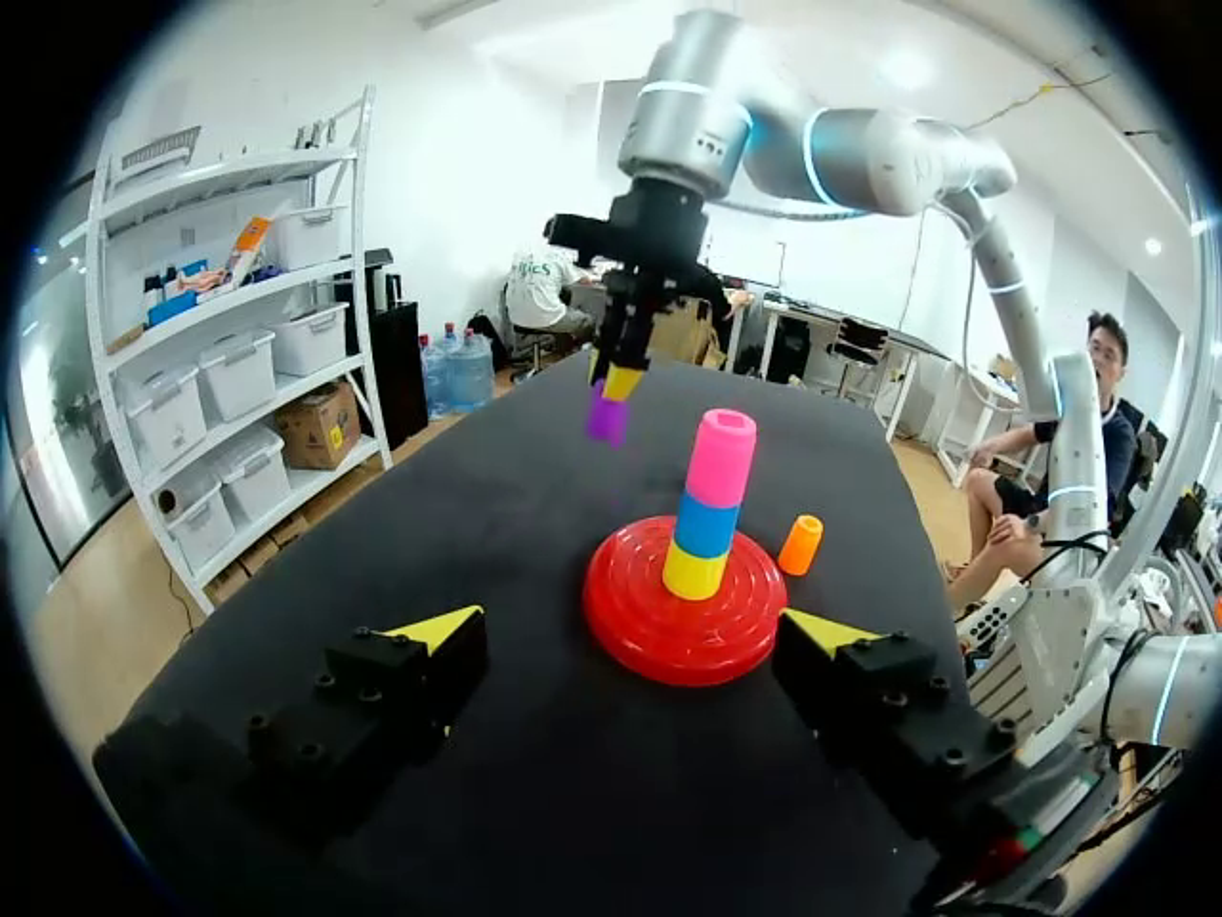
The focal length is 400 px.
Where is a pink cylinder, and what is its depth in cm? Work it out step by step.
Pixel: (722, 449)
Edge pixels: (711, 507), (732, 412)
Span in the image = √((732 - 711)² + (507 - 412)²) = 97 px
True span ≈ 6.1 cm
Distance = focal length × true span / span in the image = 400 × 6.1 / 97 = 25.2 cm
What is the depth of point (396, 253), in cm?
171.1
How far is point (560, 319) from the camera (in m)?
2.316
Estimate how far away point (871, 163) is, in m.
0.189
